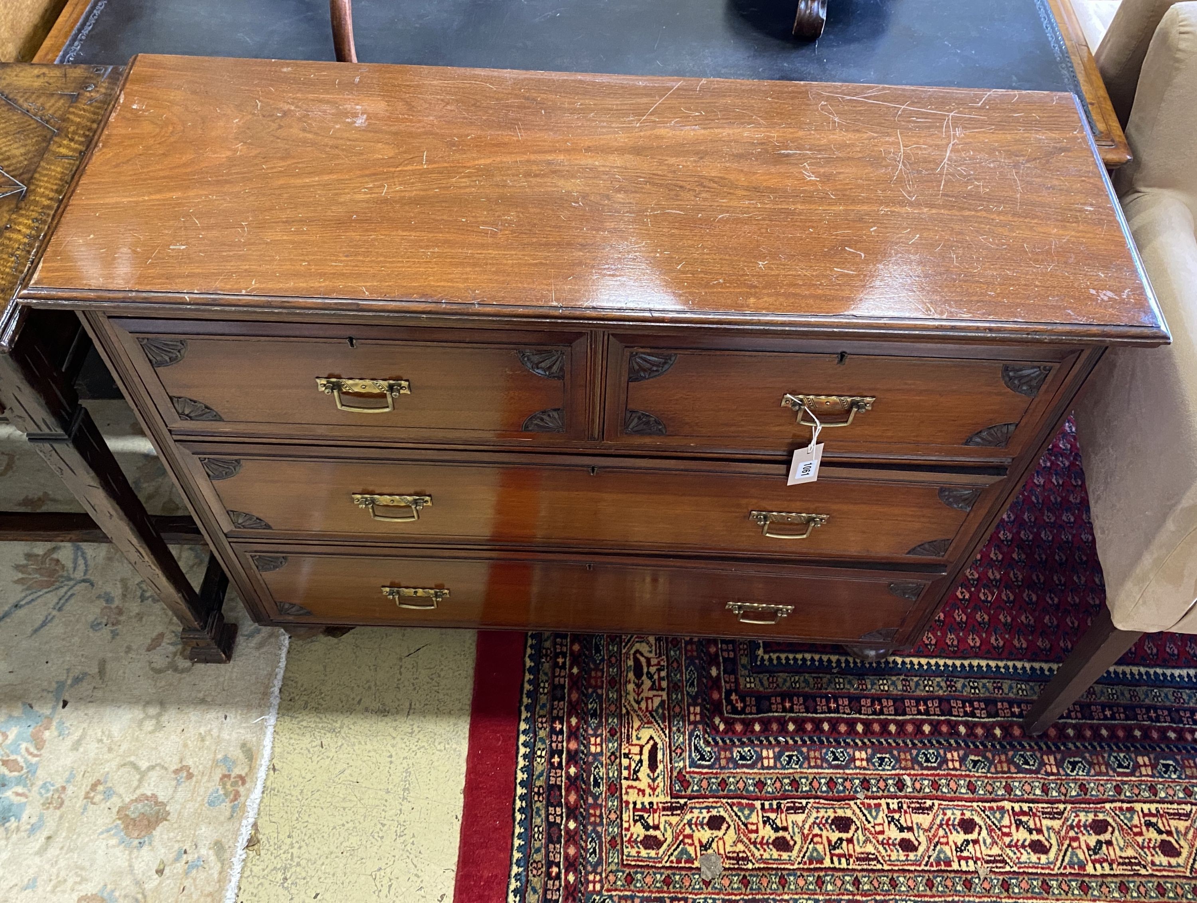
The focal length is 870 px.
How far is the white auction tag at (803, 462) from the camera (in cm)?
106.5
